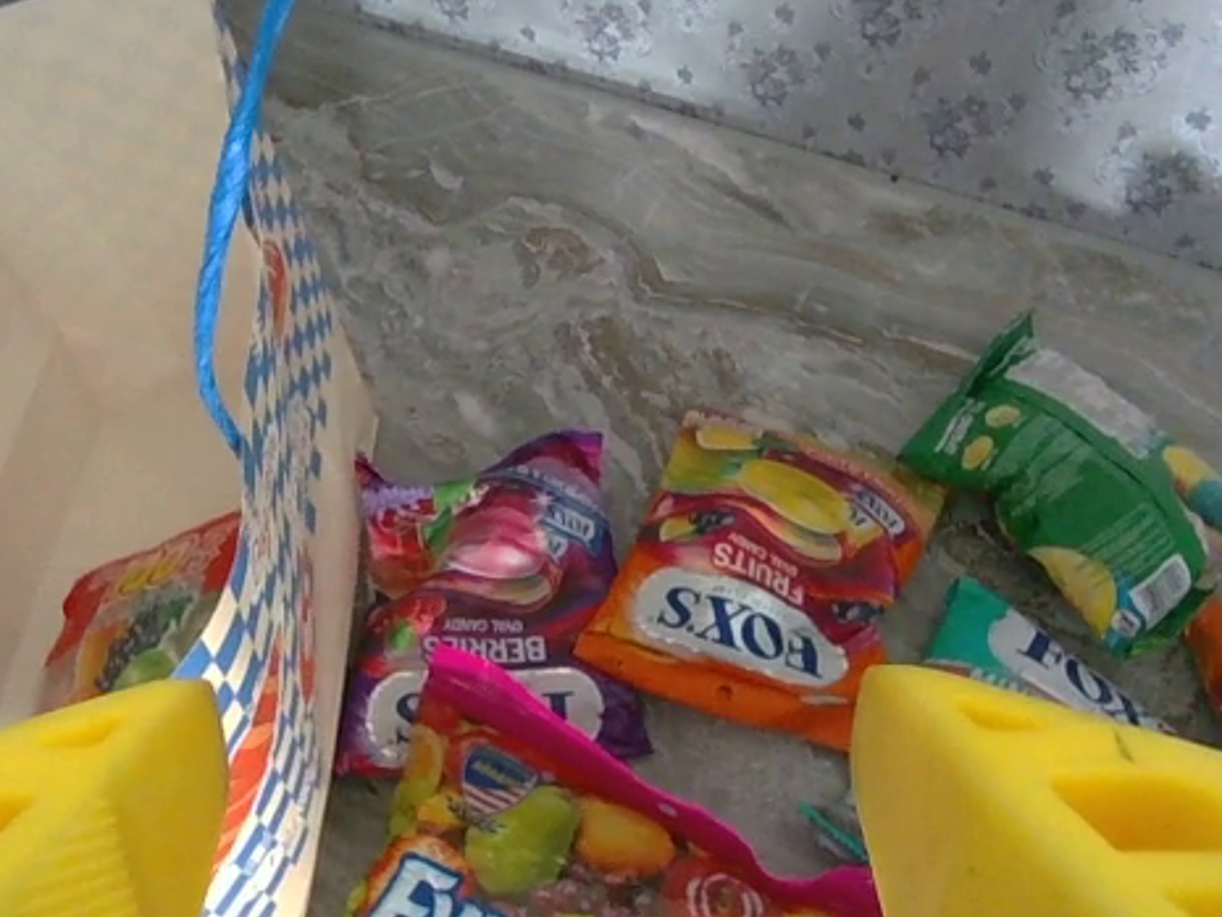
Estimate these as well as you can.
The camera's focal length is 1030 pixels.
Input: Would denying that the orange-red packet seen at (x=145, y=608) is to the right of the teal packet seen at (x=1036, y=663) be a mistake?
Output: No
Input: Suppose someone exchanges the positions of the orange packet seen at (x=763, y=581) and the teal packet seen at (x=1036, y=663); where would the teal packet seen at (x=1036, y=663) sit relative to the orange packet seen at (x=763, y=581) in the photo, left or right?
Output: Left
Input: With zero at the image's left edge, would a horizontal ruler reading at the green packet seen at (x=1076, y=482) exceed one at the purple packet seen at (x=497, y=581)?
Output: Yes
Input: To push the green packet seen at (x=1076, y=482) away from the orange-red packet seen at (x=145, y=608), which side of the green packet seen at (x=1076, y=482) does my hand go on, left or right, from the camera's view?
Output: Left
